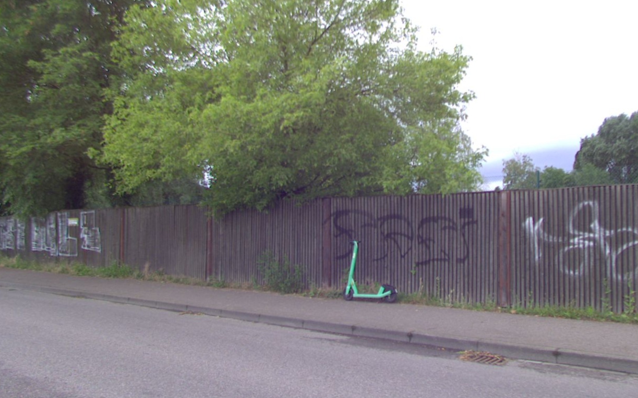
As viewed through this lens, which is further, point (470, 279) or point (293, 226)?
point (293, 226)

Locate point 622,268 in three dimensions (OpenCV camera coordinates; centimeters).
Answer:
(468, 104, 765)

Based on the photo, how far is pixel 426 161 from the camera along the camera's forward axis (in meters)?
8.97

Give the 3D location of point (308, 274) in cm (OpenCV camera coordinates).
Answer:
(-22, 165, 1163)

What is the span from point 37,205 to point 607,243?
1870cm

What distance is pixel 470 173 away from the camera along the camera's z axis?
905 cm

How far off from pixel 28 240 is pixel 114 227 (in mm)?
6366

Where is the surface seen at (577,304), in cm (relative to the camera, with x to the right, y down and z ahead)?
(415, 165, 802)

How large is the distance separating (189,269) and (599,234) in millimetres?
10346

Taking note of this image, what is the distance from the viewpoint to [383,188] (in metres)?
11.4

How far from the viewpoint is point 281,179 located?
10.2 meters

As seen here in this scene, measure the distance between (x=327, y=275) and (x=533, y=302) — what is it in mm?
4501

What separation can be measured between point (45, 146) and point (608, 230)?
1342 centimetres

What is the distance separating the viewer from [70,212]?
2176 cm

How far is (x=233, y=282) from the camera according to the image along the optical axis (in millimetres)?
13159

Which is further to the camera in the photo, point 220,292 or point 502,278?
point 220,292

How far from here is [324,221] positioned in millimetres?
11463

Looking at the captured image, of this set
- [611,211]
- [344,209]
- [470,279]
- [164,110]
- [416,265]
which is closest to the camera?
[611,211]

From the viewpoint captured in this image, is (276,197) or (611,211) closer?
(611,211)

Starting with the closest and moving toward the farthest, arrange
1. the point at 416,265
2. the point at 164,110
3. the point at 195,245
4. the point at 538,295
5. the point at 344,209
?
the point at 538,295
the point at 416,265
the point at 344,209
the point at 164,110
the point at 195,245

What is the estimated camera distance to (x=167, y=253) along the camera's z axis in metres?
15.0

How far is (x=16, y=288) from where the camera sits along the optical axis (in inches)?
590

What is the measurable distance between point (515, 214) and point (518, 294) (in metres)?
1.32
